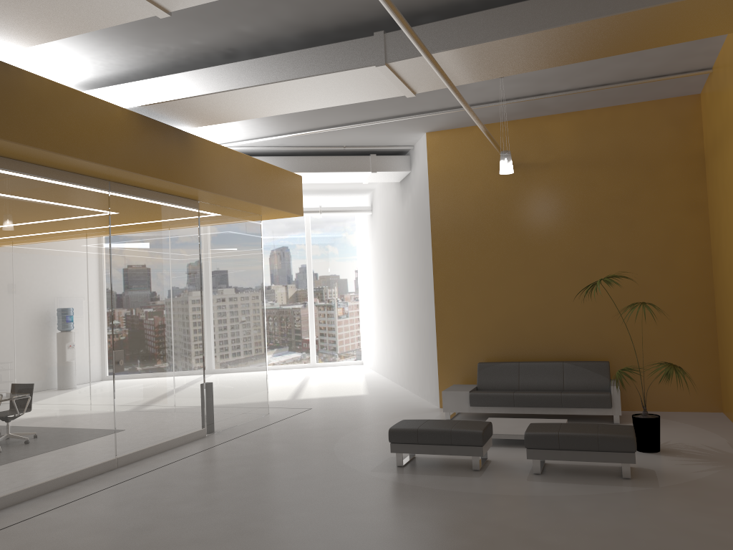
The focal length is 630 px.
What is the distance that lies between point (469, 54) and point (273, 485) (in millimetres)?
4550

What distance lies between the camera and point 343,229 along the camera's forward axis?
1833 centimetres

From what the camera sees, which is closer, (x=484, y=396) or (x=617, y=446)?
(x=617, y=446)

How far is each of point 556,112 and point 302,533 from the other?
290 inches

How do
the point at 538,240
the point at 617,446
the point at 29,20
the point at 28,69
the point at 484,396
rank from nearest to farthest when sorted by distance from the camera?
1. the point at 29,20
2. the point at 617,446
3. the point at 28,69
4. the point at 484,396
5. the point at 538,240

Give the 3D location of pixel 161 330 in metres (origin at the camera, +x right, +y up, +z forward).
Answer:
(-2.60, -0.70, 8.05)

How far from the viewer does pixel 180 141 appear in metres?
7.82

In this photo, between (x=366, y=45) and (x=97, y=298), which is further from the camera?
(x=97, y=298)

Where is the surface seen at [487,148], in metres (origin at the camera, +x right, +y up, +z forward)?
(1.92, 2.01, 10.09)

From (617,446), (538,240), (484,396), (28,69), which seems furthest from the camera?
(538,240)

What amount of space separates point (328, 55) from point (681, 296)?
6.12 meters

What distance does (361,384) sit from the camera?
13.6 meters

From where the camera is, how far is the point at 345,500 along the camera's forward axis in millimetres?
5613

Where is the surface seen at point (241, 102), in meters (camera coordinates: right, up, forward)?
(-1.39, 1.92, 7.06)

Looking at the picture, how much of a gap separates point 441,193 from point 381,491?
5.70m

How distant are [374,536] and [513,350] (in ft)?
18.6

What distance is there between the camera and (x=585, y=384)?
9004 mm

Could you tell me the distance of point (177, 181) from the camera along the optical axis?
25.3 ft

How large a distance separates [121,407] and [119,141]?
3006 mm

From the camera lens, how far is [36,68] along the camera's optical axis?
704cm

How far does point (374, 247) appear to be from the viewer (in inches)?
618

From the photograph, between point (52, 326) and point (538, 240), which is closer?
point (52, 326)

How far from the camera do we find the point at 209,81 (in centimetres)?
677
